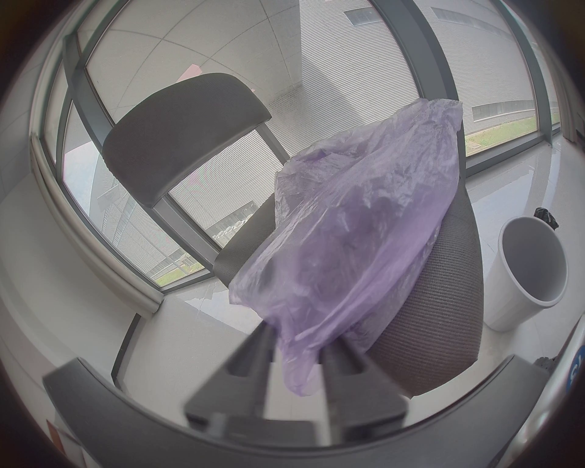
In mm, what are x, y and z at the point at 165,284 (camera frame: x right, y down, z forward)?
(-1383, 542, 1370)

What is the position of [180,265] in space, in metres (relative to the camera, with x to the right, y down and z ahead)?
(-1.001, 0.272, 1.205)

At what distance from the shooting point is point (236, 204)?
797 mm

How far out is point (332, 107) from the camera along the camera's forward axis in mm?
507

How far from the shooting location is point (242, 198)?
775 millimetres

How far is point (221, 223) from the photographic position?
87.6 centimetres

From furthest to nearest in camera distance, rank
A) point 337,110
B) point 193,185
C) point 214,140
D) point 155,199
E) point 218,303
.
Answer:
point 218,303 → point 193,185 → point 337,110 → point 214,140 → point 155,199

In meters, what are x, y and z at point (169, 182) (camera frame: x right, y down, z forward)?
(-0.228, -0.096, 0.236)

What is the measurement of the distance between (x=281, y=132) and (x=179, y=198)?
2.230 ft

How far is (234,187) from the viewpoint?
736 millimetres

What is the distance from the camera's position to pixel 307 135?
23.06 inches

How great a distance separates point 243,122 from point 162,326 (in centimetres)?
165.3

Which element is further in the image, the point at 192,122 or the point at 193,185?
the point at 193,185

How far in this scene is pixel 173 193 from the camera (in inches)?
30.23

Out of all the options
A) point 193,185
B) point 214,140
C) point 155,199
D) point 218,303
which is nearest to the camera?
point 155,199

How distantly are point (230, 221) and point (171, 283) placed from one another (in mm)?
1202

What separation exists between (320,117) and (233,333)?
1044mm

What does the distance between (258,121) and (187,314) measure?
1.299m

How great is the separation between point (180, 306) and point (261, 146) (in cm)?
137.2

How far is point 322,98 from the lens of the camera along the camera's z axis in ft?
1.596

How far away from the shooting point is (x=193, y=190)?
2.474 ft

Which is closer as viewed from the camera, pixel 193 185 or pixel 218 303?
pixel 193 185

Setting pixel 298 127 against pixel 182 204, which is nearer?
pixel 298 127
